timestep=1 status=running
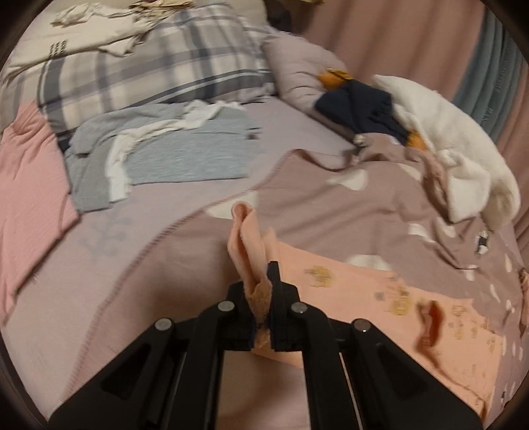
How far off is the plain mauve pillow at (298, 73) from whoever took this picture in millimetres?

475

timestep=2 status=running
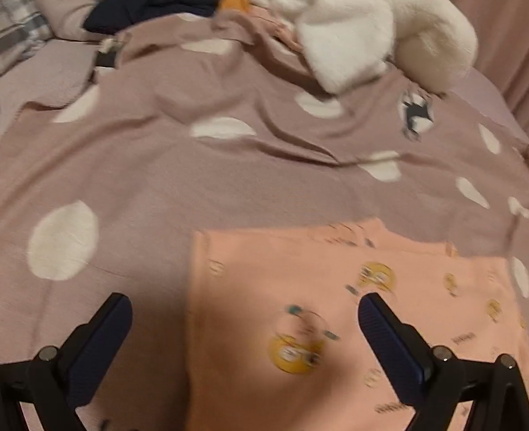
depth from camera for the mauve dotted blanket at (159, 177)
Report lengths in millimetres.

217

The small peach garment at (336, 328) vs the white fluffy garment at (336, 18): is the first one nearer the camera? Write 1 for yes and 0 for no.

1

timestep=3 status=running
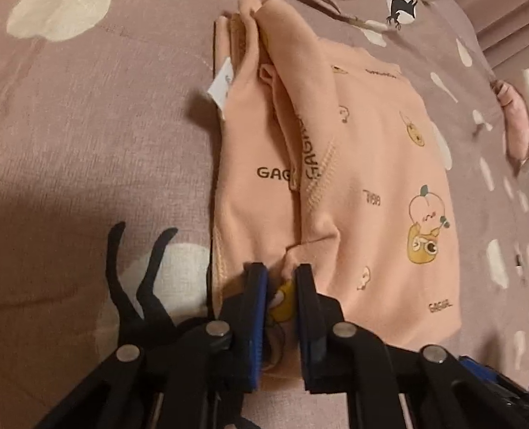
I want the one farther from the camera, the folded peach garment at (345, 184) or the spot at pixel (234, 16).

spot at pixel (234, 16)

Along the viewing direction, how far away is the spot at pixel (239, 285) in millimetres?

115

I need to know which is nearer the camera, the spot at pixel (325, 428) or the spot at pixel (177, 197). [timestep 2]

spot at pixel (325, 428)

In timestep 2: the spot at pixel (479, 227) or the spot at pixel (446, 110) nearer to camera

spot at pixel (479, 227)

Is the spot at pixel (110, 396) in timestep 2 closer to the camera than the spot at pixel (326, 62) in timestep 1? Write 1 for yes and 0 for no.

1

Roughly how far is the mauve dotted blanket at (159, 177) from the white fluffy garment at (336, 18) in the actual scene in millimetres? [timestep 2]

331

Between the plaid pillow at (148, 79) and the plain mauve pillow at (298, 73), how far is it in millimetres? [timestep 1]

421

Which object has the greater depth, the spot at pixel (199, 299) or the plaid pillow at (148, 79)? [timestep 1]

plaid pillow at (148, 79)

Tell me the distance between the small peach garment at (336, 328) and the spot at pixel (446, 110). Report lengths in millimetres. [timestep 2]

446

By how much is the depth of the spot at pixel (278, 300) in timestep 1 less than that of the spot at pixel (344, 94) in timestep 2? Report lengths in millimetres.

280

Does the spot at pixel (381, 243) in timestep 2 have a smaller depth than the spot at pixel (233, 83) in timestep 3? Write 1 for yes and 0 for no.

0

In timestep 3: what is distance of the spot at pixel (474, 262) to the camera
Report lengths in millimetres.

250

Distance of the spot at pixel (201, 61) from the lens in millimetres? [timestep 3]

141

